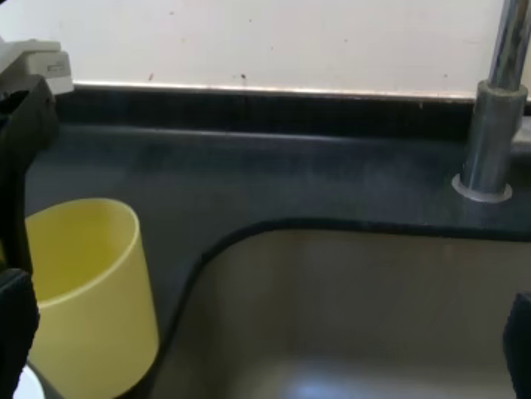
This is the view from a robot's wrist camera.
If a horizontal line sweeps up the photo from its bottom edge, which would it touch first, the faucet or the yellow cup? Format: JSON
=> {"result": "the yellow cup"}
In a 180-degree rotated copy of this photo, is the gripper to the right of the yellow cup? Format: JSON
=> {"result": "no"}
In standard image coordinates, where y grows downward, which of the yellow cup or the faucet has the smaller y value? Format: JSON
=> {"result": "the faucet"}
To swap the faucet and the yellow cup, which way should someone at the camera slide the yellow cup, right or left? Format: JSON
=> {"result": "right"}
As a diptych made by cutting this image in two, which panel shows the faucet, right or left? Format: JSON
=> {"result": "right"}
Were both items moved onto the same ray from the camera without changing their distances, which would be the occluder, the yellow cup or the faucet? Format: JSON
=> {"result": "the yellow cup"}
